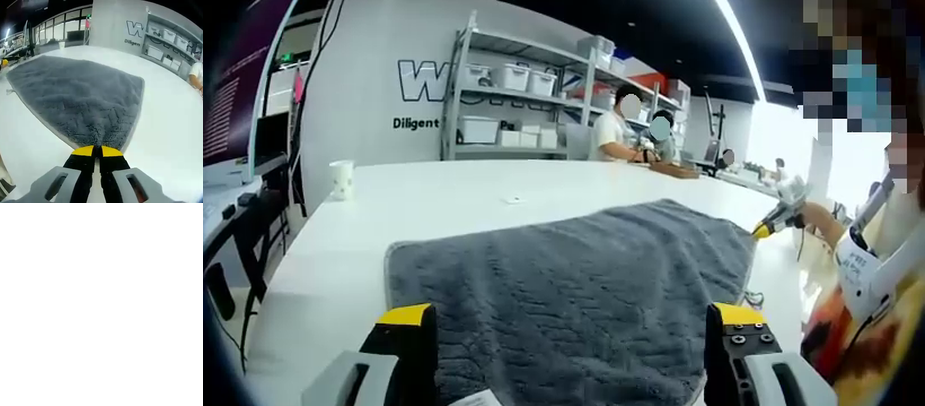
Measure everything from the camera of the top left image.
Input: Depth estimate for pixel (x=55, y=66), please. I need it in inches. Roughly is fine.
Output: Pixel (x=55, y=66) sits about 13 in away.
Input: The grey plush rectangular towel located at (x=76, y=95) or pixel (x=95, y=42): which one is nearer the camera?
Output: Closer: the grey plush rectangular towel located at (x=76, y=95)
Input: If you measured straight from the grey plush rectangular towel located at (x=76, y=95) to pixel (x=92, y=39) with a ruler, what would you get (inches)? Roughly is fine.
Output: Roughly 118 in in a straight line.
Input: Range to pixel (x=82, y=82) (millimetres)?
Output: Roughly 235 mm from the viewpoint.
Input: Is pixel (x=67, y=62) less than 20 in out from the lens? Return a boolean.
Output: True
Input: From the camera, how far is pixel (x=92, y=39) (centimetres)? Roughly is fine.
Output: I'd estimate 242 cm.
